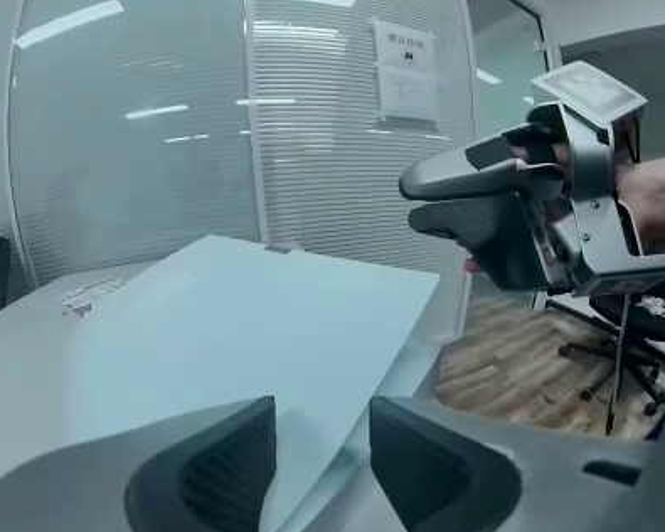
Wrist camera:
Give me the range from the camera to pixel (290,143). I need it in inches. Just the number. 37.3
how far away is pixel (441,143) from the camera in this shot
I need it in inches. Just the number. 45.3
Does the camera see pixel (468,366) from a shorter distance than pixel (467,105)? no
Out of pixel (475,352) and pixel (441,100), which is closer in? pixel (441,100)
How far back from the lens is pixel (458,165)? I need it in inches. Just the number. 6.1
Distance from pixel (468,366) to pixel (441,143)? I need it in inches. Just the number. 48.8
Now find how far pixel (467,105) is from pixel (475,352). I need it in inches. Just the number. 56.9
